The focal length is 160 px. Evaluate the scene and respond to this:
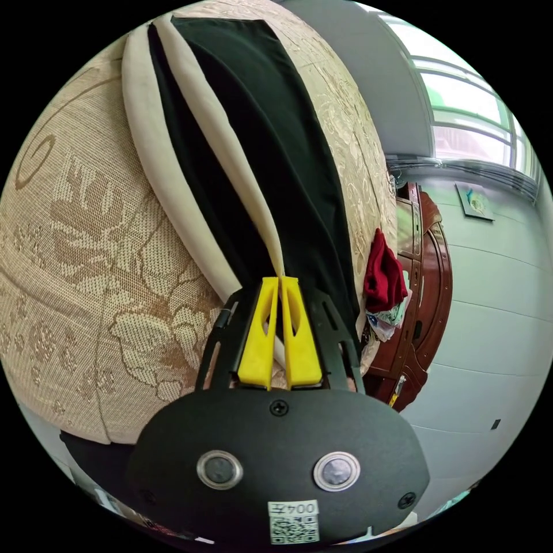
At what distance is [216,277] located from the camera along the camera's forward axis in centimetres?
13.9

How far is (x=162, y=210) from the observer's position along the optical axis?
102 millimetres

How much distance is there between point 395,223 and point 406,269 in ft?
1.51

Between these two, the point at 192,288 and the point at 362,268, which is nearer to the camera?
the point at 192,288

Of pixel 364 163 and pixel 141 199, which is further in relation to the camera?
pixel 364 163

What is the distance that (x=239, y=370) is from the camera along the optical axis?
0.208ft

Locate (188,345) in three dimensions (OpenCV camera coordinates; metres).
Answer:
(-0.086, 0.060, 0.134)

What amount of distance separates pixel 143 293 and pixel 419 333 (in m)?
1.66

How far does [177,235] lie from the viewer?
117mm

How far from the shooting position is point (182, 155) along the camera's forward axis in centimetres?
9.8

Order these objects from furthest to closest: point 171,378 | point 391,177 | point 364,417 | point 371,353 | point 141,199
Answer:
1. point 391,177
2. point 371,353
3. point 171,378
4. point 141,199
5. point 364,417

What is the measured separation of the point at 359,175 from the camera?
46.5cm

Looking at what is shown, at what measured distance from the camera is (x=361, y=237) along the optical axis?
0.54m

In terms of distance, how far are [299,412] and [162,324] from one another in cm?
12.7

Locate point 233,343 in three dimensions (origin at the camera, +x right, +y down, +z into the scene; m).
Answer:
(-0.022, 0.030, 0.074)

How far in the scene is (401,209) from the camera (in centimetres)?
131.4

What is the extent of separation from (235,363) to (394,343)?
1407 mm

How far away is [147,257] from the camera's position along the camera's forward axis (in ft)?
0.33

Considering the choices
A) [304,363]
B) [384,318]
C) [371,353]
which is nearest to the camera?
[304,363]

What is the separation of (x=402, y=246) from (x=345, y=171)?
1.27 m

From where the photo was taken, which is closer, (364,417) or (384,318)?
(364,417)

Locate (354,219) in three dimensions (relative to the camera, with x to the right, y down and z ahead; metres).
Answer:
(0.241, -0.196, 0.458)

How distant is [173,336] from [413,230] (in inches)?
73.76
